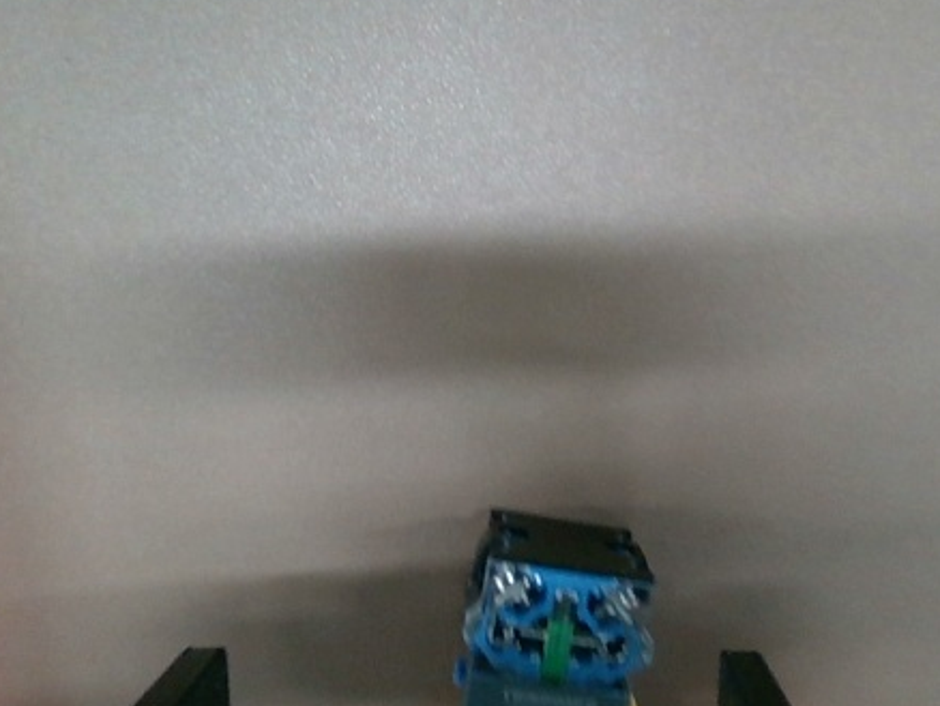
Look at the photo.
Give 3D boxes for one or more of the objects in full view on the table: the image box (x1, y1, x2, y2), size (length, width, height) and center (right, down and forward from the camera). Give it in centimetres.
black plastic part: [470, 509, 655, 597], [3.7, 1.3, 2.0], [1.9, 4.0, 17.5] cm

